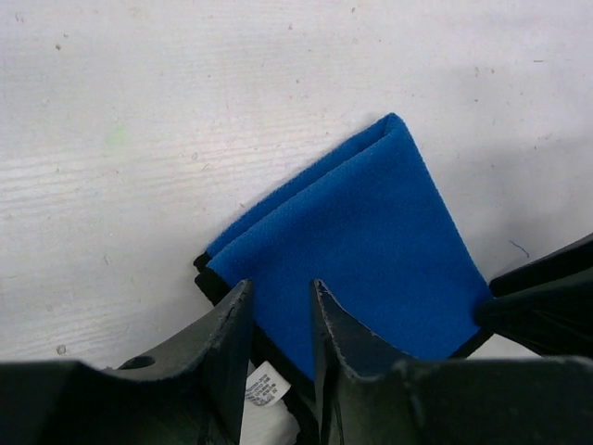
With respect to the gripper tips, the lateral displacement of the blue towel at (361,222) is 42 millimetres to the right.
In the pointing direction, the distance still to close between the jaws and the blue towel is 58 millimetres.
The off-center distance of the white care label from the gripper centerline is 11 millimetres to the left.
The camera is separated from the white care label by 191 millimetres.
